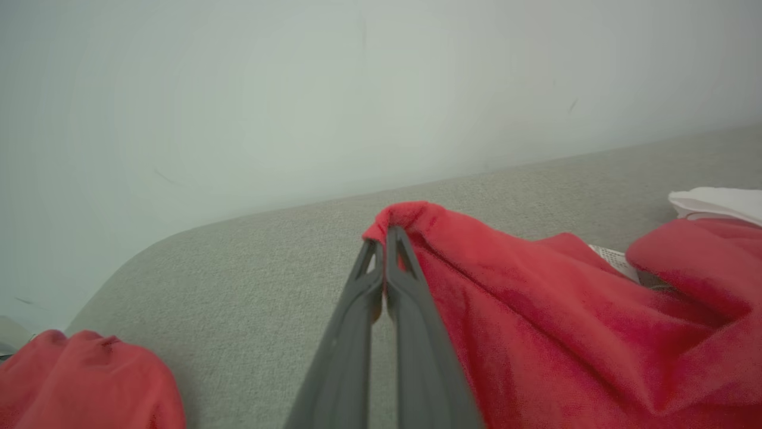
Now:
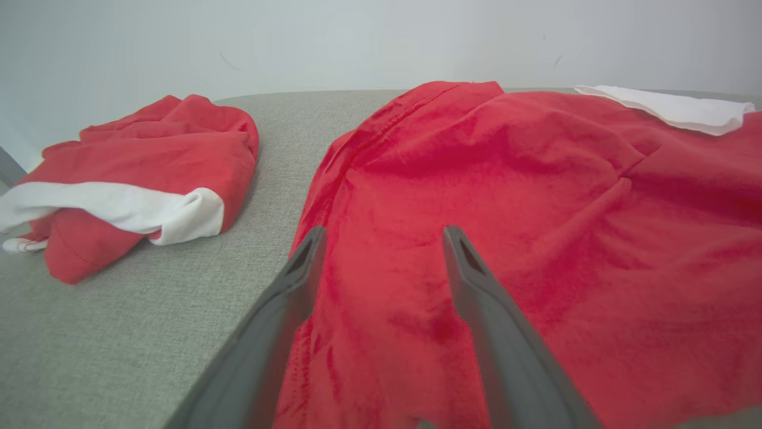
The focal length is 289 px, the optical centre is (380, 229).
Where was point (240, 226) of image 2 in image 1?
out of view
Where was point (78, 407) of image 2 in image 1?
out of view
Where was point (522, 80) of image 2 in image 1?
[532, 144]
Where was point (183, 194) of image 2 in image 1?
out of view
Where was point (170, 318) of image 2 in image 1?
out of view
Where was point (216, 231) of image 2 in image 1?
out of view
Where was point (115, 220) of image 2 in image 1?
out of view
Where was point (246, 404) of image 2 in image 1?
on the gripper
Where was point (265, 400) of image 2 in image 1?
on the gripper
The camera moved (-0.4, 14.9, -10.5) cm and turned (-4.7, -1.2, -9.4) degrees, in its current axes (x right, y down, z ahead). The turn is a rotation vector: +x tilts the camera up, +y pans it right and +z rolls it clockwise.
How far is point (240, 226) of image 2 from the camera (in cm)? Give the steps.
In image 1: out of view, so can't triangulate
Depth by eye ≈ 19.7 cm
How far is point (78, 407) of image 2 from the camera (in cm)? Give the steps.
In image 1: out of view, so can't triangulate
Depth by eye ≈ 13.2 cm
